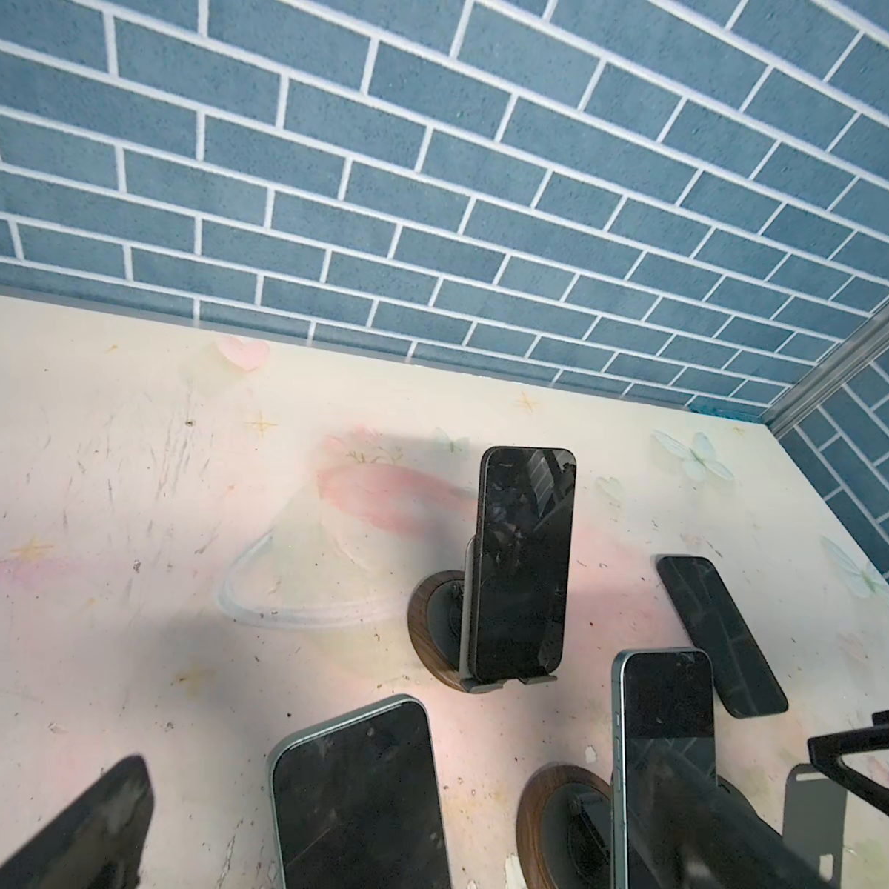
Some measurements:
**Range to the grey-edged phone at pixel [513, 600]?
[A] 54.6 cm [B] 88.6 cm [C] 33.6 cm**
C

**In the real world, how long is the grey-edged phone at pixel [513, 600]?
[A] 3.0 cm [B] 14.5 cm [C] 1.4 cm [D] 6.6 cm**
B

